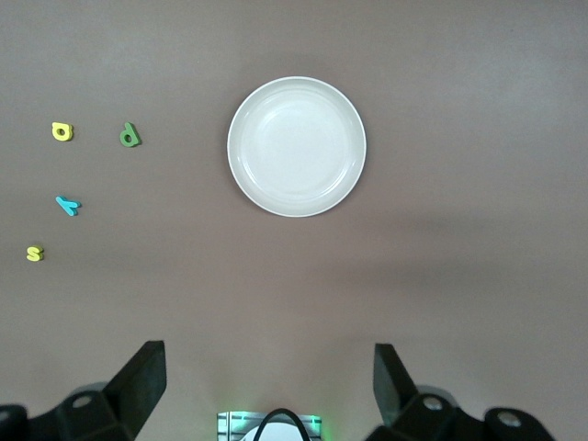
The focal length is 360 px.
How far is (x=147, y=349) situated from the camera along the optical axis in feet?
0.454

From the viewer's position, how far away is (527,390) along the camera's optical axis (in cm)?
65.3

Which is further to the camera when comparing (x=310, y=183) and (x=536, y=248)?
(x=536, y=248)

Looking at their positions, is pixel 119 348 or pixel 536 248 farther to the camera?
pixel 119 348

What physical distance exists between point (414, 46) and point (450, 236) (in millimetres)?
292

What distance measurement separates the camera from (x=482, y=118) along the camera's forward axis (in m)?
0.522

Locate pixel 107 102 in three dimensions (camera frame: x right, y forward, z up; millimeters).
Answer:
(-273, 512, 174)

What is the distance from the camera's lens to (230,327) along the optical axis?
0.613 m

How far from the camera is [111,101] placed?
51.2 centimetres

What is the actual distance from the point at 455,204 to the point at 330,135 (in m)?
0.226

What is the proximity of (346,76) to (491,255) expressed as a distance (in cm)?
37.1

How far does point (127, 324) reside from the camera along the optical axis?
0.611 m

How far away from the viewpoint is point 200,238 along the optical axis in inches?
22.42

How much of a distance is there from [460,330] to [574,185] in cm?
29.6

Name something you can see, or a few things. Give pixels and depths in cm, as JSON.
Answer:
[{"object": "beige plate", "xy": [297, 148], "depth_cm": 52.8}]

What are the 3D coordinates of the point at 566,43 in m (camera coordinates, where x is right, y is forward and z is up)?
(0.380, 0.497, 0.251)

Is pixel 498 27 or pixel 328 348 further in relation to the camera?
pixel 328 348

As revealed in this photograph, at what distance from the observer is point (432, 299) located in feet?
1.971
